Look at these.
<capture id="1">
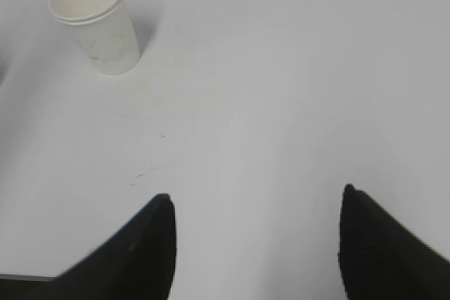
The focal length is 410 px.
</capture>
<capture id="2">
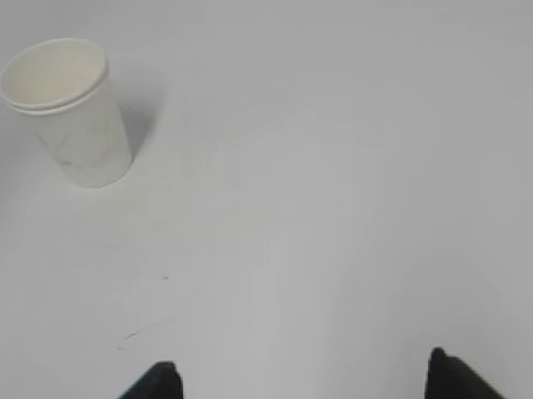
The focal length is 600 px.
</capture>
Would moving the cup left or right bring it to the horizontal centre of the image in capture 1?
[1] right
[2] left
[1]
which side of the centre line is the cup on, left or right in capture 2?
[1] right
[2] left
[2]
